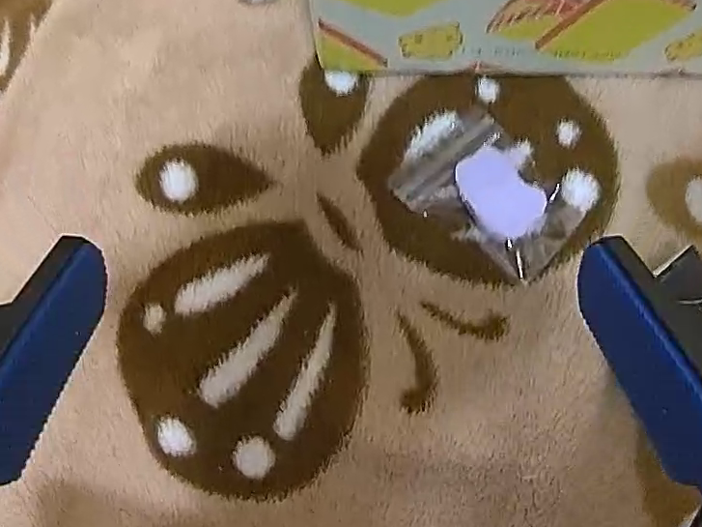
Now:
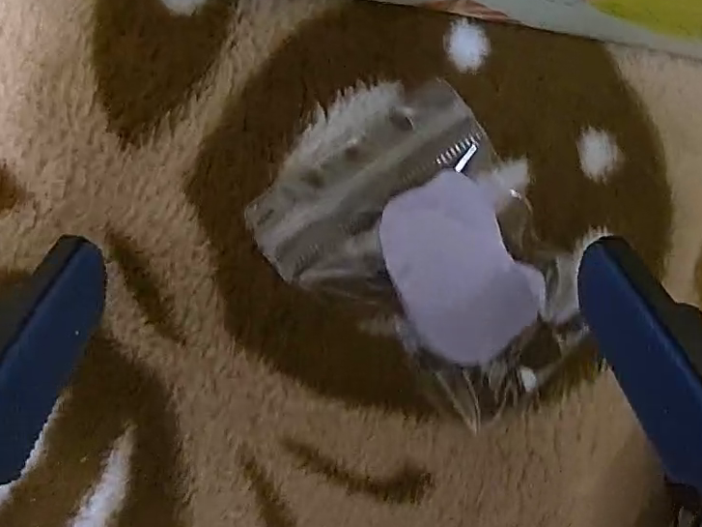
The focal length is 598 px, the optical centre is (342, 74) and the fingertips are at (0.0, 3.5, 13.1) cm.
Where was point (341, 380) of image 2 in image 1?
[447, 263]
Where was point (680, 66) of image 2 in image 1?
[611, 80]
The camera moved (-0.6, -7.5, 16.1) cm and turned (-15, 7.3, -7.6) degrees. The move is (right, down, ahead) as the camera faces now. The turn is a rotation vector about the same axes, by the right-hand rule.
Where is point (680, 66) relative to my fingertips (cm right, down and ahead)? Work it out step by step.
Same point in image 1: (611, 80)
Lens distortion: too large to triangulate
Depth by eye: about 13.6 cm
Right of the camera: about 8.7 cm
Down from the camera: about -0.2 cm
From the fingertips = (right, down, depth) - fingertips = (8.7, -0.2, 13.6) - (0.0, 3.5, 13.1) = (8.7, -3.7, 0.5) cm
Would closing now pinch that exact spot? no
